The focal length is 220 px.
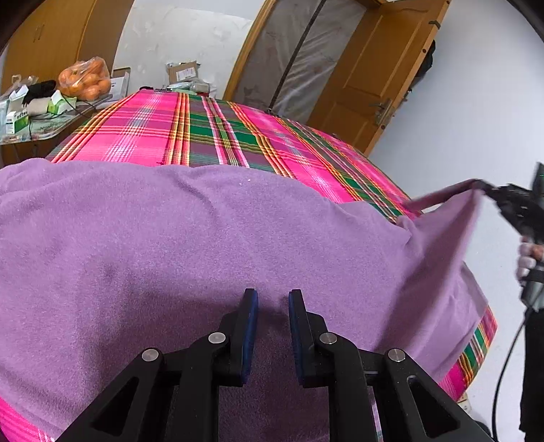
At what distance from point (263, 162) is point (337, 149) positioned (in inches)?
14.37

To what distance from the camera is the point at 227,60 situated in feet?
4.181

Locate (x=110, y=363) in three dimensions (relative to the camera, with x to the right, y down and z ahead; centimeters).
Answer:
(-7.8, 6.6, 6.7)

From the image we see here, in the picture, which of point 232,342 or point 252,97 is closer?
point 232,342

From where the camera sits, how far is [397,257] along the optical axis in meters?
0.212

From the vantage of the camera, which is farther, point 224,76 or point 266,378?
point 224,76

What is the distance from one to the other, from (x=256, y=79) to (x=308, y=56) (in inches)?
20.41

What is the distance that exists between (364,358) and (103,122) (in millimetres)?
396

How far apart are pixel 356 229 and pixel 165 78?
1693 mm

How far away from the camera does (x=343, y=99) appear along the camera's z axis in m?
1.428

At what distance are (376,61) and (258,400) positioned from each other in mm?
1701

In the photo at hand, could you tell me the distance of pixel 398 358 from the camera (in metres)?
0.057

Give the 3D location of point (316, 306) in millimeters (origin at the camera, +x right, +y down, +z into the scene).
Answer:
(29, 56, 136)

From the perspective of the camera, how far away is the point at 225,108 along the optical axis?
1.601ft

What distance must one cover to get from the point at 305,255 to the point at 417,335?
0.371 feet

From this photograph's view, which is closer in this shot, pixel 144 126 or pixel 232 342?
pixel 232 342

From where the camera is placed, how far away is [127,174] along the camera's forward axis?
14.3cm

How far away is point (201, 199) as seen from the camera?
0.158 metres

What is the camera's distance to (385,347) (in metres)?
0.126

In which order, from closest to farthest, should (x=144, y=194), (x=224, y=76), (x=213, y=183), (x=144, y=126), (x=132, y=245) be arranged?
(x=132, y=245), (x=144, y=194), (x=213, y=183), (x=144, y=126), (x=224, y=76)

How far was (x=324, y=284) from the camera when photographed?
0.499 ft

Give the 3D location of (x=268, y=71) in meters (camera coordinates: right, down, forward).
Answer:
(-0.035, -1.299, 1.608)

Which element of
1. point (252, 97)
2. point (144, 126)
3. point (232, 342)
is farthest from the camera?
point (252, 97)
